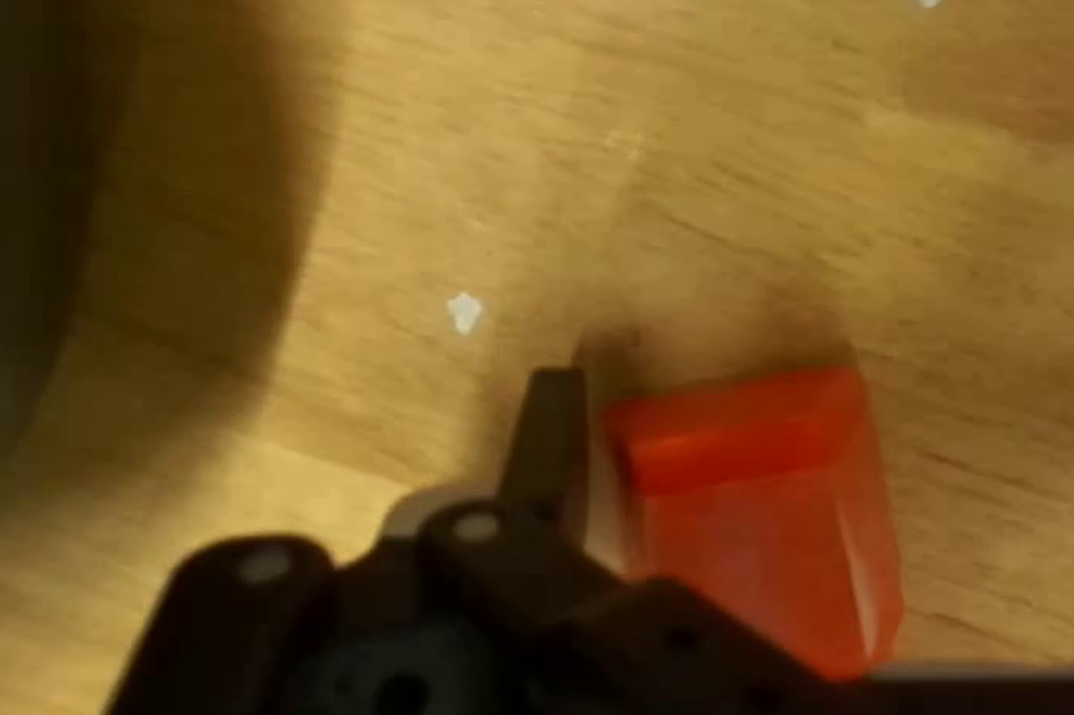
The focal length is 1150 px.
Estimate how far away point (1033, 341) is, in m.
0.168
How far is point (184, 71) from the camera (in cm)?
16.6
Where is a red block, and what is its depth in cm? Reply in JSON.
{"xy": [768, 530], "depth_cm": 14.2}
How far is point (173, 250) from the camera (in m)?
0.171
